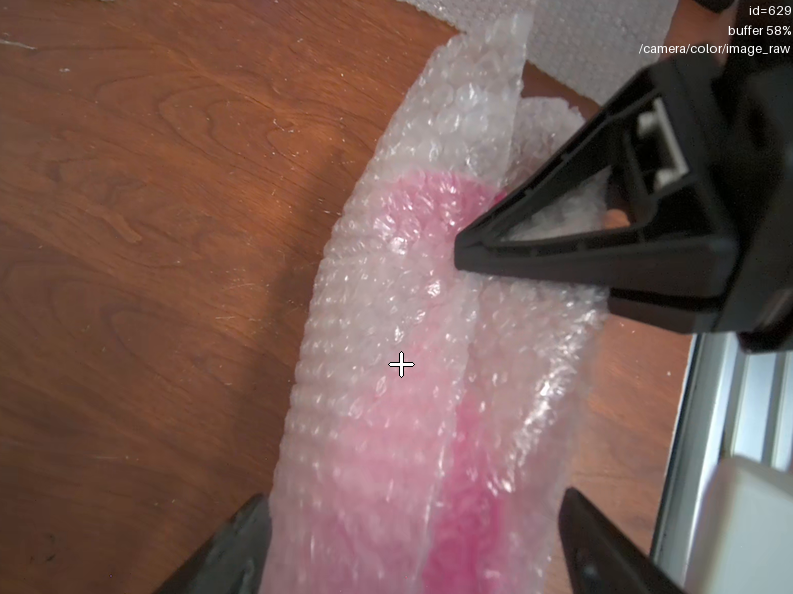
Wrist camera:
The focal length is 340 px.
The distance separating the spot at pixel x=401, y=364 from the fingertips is 4 centimetres.
